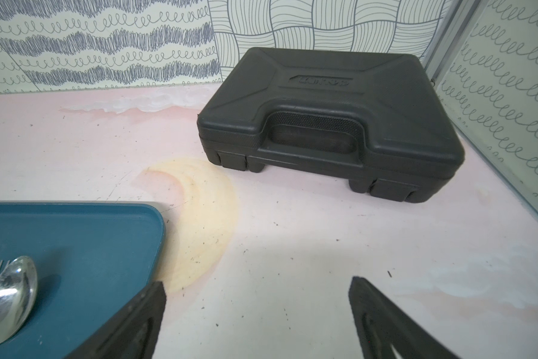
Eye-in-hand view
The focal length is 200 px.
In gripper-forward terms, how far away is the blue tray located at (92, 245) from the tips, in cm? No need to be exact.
8cm.
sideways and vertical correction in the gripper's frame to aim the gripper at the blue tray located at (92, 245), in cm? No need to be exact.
Left by 15cm and down by 5cm.
